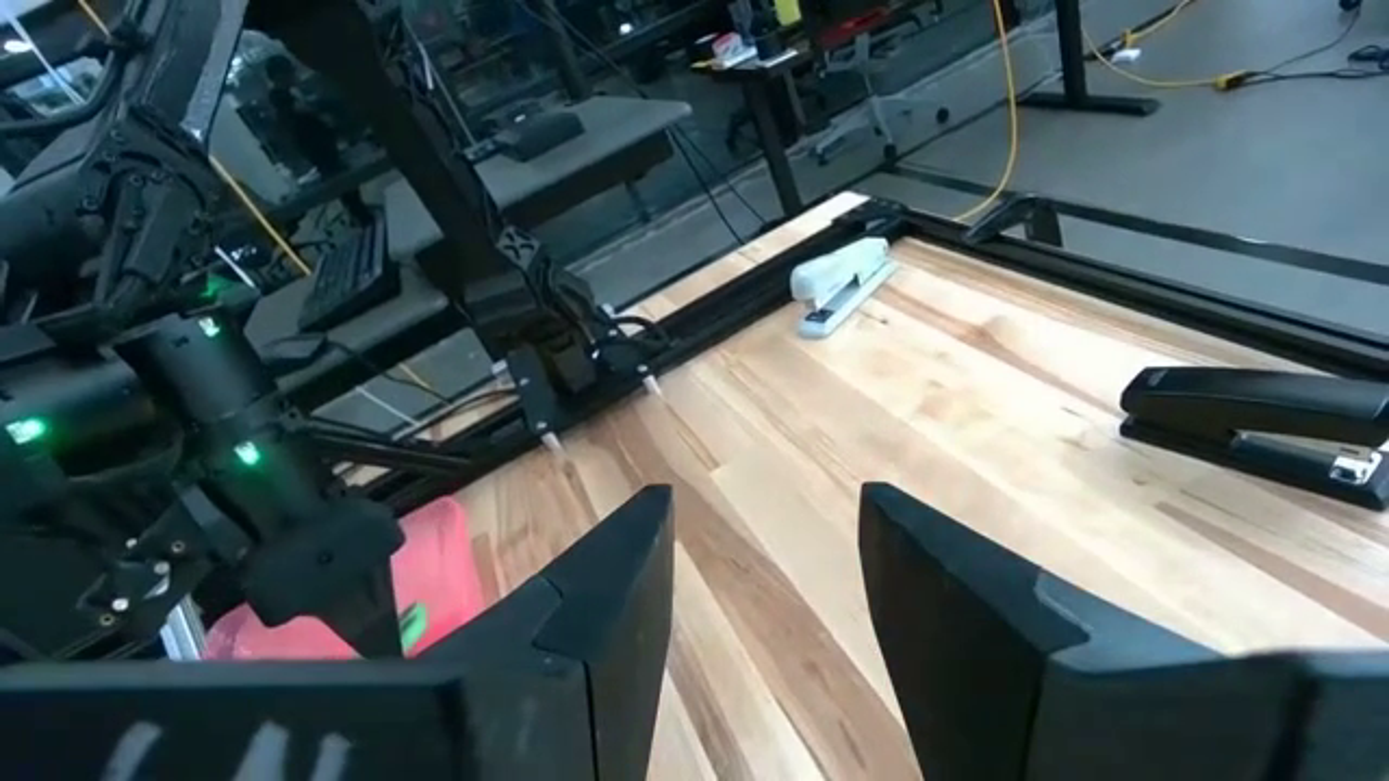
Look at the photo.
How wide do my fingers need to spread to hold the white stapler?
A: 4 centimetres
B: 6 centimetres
B
